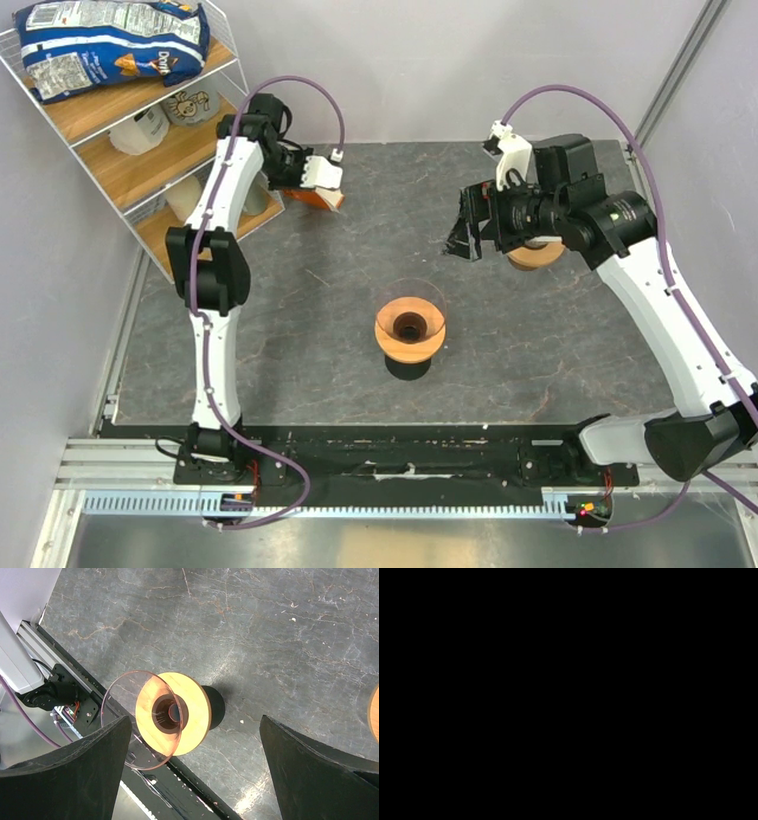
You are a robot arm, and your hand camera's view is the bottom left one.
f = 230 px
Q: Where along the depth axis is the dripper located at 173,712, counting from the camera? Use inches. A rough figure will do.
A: That's 14 in.
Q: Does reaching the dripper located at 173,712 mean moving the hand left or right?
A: Left for the dripper located at 173,712.
